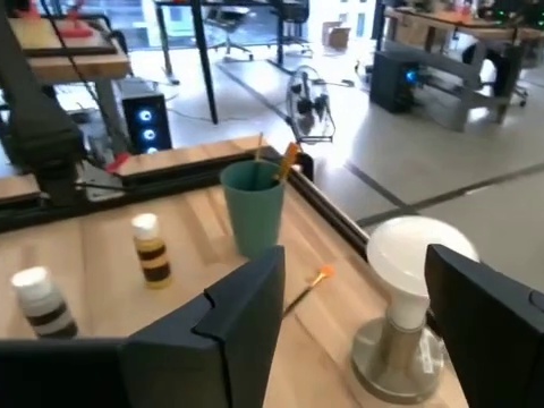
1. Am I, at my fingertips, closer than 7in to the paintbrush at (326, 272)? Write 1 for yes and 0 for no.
0
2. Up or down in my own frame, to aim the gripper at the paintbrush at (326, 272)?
down
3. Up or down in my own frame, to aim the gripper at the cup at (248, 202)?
down
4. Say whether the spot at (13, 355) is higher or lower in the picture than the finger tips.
lower
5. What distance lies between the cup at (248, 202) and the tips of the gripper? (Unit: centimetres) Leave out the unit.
37.7
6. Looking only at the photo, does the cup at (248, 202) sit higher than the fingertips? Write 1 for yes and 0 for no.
1
